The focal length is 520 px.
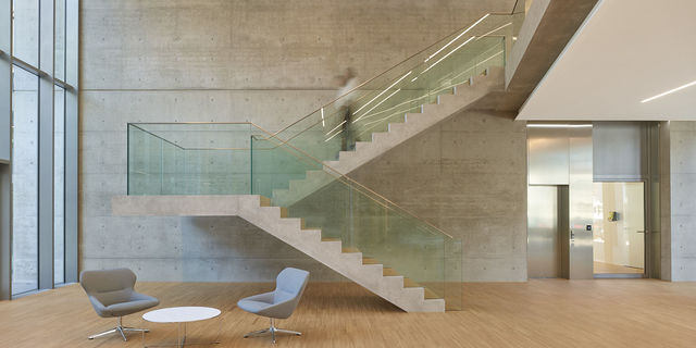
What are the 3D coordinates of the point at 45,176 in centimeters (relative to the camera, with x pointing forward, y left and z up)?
(1059, 612, -5)

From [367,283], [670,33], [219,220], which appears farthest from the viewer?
[219,220]

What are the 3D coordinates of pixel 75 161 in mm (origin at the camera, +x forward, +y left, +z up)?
(11492, 5974, 274)

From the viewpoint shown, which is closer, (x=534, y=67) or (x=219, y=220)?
(x=534, y=67)

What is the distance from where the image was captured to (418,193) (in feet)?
38.2

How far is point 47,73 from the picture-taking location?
35.4 ft

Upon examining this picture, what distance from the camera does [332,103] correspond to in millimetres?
10055

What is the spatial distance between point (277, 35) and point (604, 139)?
7.85m

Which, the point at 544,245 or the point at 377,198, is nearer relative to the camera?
the point at 377,198

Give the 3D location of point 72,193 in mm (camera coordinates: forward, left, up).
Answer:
(11461, 6029, -416)

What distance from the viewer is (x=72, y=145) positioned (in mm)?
11523

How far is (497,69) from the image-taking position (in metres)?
10.0

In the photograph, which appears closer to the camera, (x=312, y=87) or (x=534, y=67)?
(x=534, y=67)

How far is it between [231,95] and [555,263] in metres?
8.29

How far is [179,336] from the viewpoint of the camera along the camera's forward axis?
20.5 ft

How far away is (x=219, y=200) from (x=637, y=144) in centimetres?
959

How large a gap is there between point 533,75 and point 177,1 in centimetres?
784

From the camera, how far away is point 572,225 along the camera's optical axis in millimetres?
11789

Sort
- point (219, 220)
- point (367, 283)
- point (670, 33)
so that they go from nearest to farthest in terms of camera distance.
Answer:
1. point (670, 33)
2. point (367, 283)
3. point (219, 220)

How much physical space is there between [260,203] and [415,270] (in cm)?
269

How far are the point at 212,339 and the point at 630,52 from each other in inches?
253

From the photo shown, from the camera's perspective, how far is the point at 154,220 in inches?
455

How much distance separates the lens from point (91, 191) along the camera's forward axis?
37.9ft
